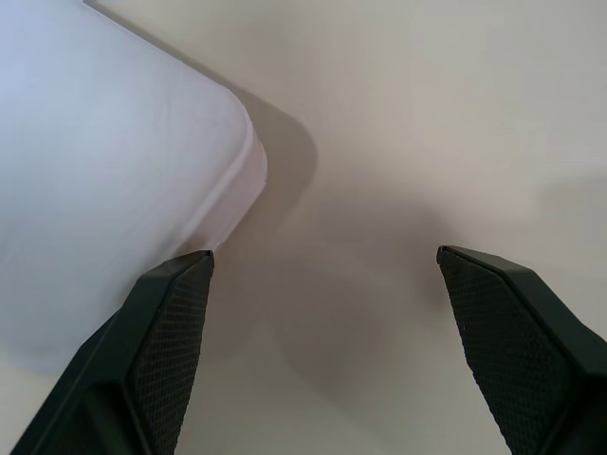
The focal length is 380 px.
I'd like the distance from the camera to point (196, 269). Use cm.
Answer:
7.9 cm or so.
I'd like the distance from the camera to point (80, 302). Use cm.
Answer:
8.7 cm or so.
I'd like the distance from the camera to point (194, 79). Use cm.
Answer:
9.3 cm or so.
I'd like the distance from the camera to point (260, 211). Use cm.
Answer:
11.2 cm or so.
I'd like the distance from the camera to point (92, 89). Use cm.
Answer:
9.4 cm or so.
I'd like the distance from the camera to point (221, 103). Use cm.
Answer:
9.1 cm or so.
